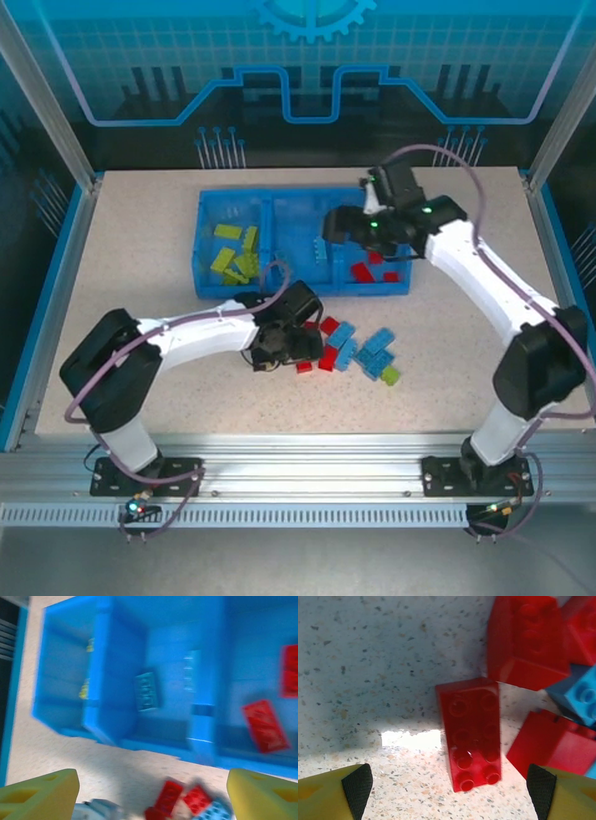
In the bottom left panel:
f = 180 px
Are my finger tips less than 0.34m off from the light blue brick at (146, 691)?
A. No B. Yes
B

